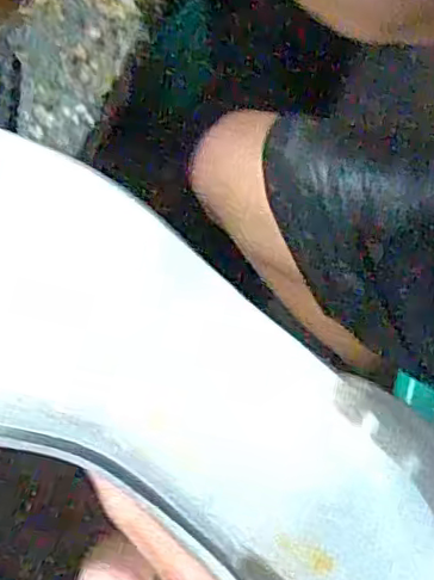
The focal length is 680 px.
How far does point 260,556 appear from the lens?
9.92 inches

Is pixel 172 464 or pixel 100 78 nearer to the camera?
pixel 172 464

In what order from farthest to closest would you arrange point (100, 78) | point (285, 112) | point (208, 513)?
point (285, 112) → point (100, 78) → point (208, 513)

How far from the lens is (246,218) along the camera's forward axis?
22.17 inches

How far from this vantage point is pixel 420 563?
254 millimetres

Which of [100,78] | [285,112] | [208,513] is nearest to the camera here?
[208,513]

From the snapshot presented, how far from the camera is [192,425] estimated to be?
0.263 metres

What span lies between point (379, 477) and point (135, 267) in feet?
0.407

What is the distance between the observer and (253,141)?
0.543 metres

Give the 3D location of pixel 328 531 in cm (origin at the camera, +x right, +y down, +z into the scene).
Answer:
(4.1, 8.7, 25.8)

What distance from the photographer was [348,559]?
10.01 inches

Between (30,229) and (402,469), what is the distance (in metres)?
0.172

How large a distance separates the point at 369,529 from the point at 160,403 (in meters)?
0.090

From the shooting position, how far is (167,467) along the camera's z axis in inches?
10.14

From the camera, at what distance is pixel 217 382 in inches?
10.53

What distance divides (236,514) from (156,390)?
53 mm

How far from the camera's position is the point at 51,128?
16.08 inches

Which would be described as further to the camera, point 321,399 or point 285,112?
point 285,112

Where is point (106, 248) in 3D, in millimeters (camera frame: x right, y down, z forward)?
(-43, -17, 278)

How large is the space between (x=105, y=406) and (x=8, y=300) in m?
0.056

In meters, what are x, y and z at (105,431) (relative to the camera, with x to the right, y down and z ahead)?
(-0.039, 0.050, 0.258)

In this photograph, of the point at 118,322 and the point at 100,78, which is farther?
the point at 100,78

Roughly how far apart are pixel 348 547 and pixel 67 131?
0.908 feet
